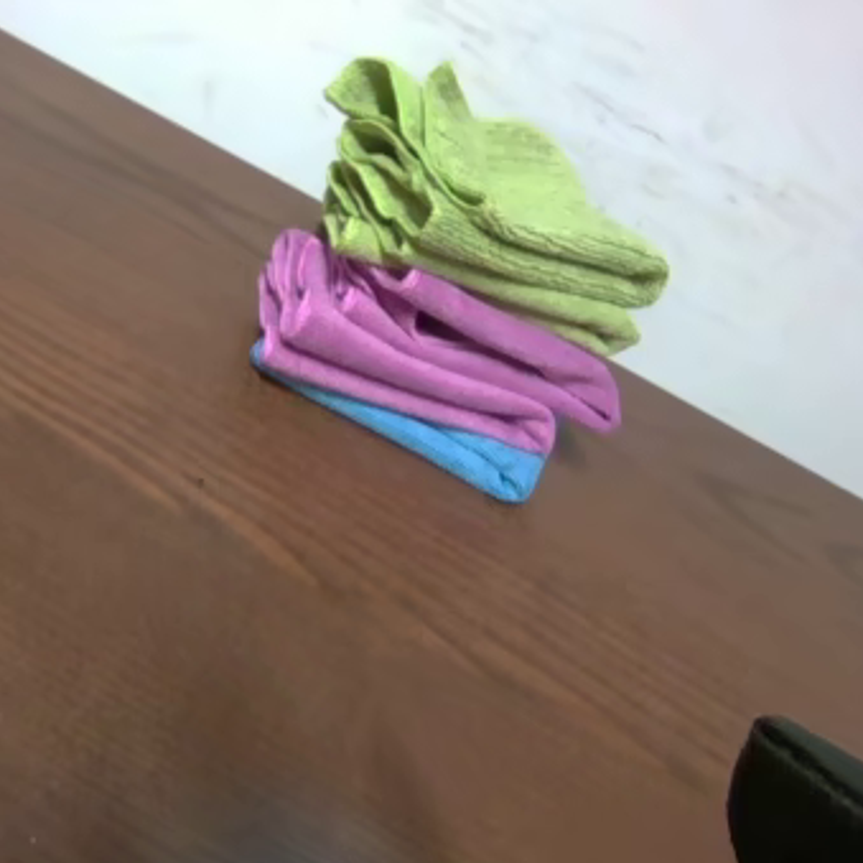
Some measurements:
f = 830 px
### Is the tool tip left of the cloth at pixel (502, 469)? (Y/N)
Y

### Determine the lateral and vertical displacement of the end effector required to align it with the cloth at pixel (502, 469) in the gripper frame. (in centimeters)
Move the gripper 7.7 centimeters right and 11.4 centimeters down.

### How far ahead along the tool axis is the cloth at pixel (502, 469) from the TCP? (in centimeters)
It's 29.9 centimeters.

